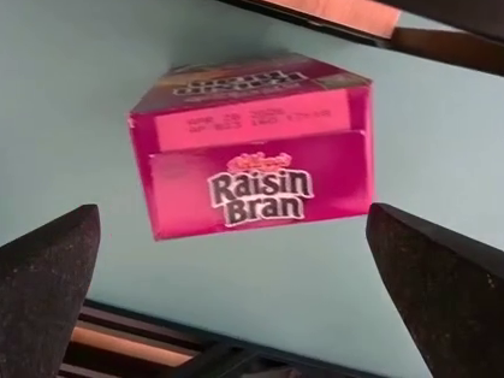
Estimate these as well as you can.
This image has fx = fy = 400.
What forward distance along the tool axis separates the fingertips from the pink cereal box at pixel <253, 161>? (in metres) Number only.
0.014
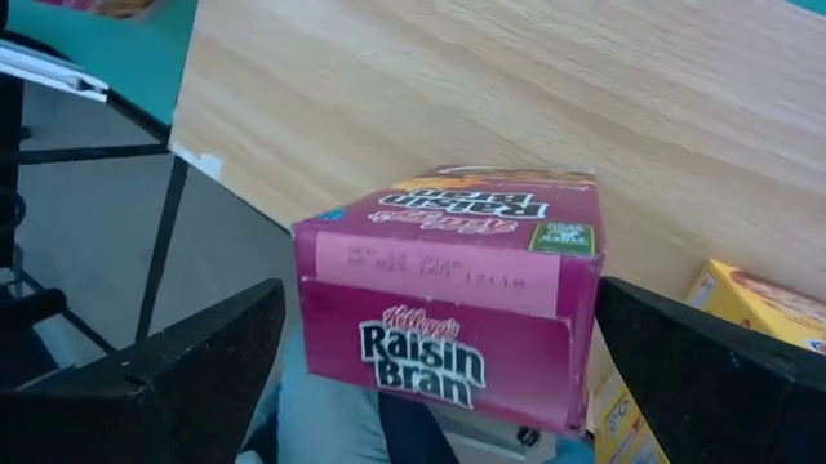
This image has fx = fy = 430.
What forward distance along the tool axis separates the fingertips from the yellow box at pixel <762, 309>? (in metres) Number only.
0.021
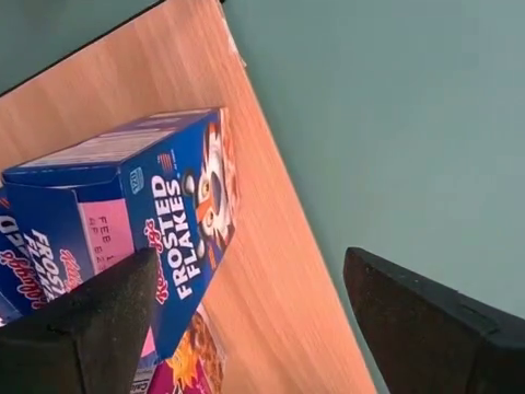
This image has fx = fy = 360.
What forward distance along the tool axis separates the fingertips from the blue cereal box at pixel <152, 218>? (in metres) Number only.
0.011
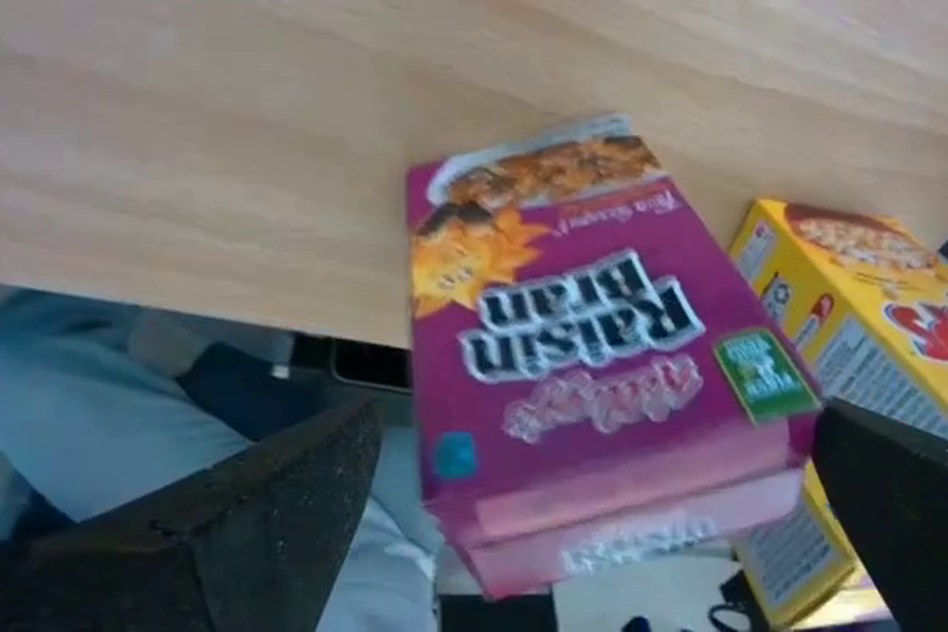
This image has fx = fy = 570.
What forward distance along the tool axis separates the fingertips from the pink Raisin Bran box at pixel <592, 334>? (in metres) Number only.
0.012
